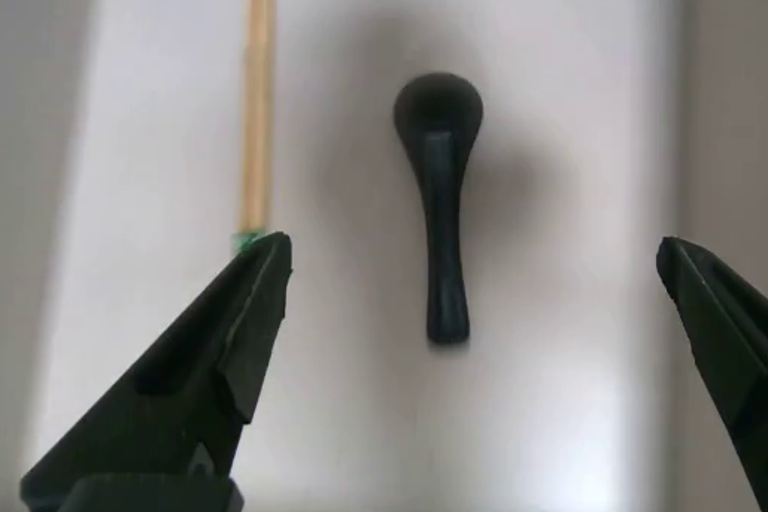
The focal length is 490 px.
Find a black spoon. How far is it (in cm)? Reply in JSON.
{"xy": [443, 218], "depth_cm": 27.2}
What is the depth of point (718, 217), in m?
0.213
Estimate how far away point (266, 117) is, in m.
0.285
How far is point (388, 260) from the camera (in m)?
0.278
